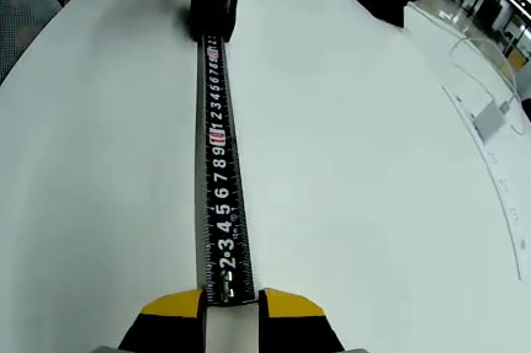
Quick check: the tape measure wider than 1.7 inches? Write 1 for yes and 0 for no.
0
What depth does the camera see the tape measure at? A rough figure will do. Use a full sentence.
The distance between the lens and the tape measure is 5 inches.
